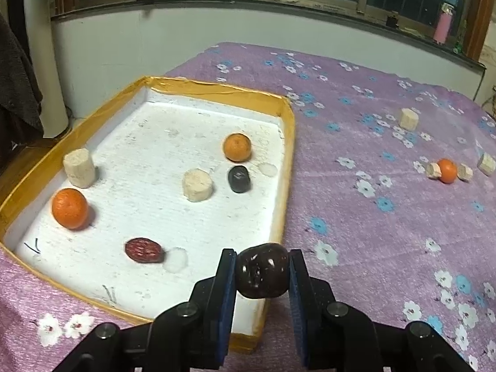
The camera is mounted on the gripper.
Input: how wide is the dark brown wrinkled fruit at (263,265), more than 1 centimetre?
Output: Yes.
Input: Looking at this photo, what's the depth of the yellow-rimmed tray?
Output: 32.4 centimetres.
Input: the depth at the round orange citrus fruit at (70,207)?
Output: 18.1 centimetres.
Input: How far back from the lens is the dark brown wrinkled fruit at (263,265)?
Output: 10.8 centimetres.
